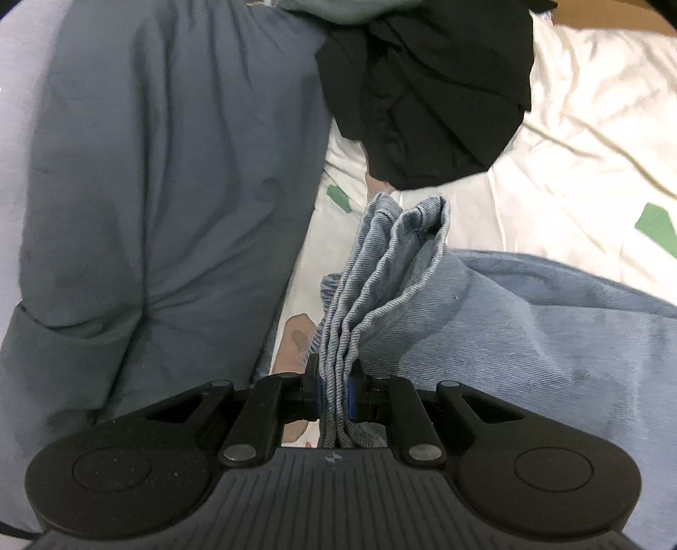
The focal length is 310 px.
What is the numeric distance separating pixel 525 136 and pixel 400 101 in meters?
0.137

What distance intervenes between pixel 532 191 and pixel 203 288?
0.383 metres

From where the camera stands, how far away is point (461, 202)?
28.9 centimetres

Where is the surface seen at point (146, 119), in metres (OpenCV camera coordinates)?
(-0.217, -0.189, 0.268)

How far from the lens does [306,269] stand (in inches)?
16.87

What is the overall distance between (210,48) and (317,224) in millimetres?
280

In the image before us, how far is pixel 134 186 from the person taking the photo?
288 millimetres

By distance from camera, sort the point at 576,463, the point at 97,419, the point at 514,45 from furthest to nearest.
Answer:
the point at 97,419 > the point at 514,45 > the point at 576,463

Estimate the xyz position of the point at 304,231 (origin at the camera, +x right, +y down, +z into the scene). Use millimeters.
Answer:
(-48, -77, 430)

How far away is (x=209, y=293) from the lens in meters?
0.377

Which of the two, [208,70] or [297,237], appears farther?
[297,237]

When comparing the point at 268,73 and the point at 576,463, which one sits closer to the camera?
the point at 576,463

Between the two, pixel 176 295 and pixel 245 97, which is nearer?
pixel 245 97

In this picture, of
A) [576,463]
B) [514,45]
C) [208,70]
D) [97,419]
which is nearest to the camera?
[576,463]

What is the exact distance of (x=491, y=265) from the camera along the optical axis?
0.221 m

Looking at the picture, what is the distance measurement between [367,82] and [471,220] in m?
0.197

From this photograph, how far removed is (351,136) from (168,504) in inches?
14.61

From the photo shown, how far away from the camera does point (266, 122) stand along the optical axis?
333mm

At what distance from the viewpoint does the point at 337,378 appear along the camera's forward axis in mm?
112

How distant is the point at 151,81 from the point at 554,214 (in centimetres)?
43.8

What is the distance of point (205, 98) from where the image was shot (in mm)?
294

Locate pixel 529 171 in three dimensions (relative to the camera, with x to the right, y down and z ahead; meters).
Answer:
(0.179, -0.109, 0.245)

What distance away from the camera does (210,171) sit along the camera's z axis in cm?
32.9
